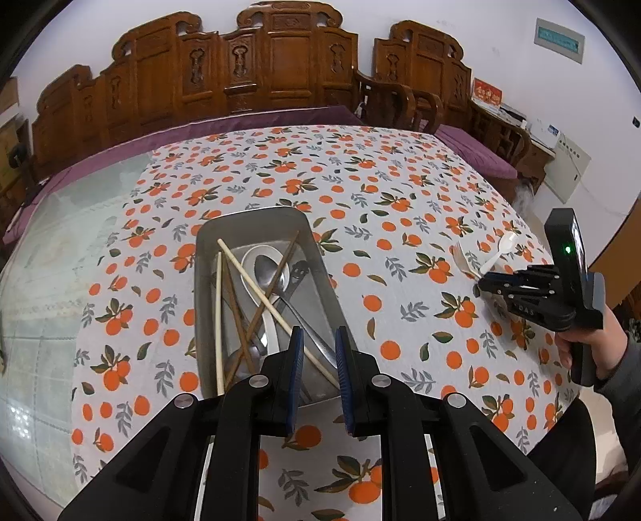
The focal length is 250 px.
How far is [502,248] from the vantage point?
34.4 cm

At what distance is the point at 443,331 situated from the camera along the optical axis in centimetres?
25.1

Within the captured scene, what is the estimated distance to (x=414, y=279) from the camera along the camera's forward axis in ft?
0.963

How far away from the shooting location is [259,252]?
259 millimetres

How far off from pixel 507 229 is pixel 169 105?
4.727 ft

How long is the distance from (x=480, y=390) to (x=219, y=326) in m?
0.282

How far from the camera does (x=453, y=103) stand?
1.123m

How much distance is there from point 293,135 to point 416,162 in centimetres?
30.3

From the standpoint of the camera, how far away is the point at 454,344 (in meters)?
0.241

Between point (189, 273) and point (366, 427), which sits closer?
point (366, 427)

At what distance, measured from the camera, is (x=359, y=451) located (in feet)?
0.566

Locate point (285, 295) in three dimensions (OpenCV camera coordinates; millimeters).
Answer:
(-37, 25, 262)

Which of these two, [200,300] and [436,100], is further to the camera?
[436,100]

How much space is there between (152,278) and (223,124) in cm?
93.0

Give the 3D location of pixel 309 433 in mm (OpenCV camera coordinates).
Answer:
(-10, 139, 182)

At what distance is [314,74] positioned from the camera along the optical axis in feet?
3.102

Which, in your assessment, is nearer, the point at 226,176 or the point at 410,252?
the point at 410,252
